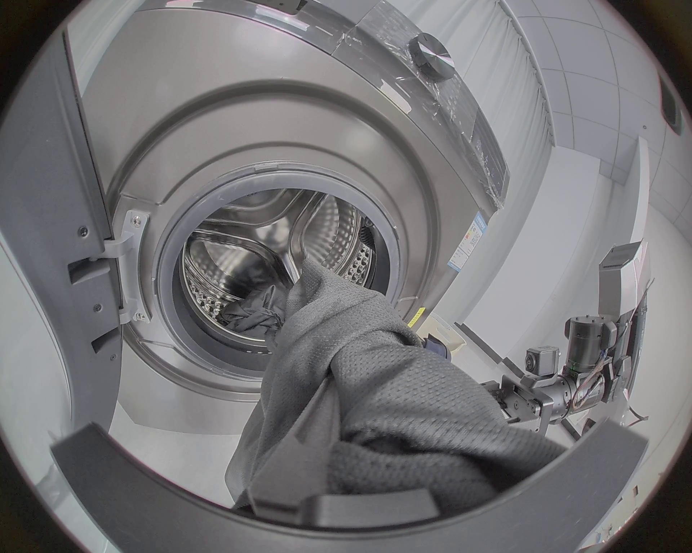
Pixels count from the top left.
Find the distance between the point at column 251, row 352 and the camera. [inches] 12.2 in
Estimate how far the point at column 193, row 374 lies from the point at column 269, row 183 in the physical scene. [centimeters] 30.2 cm
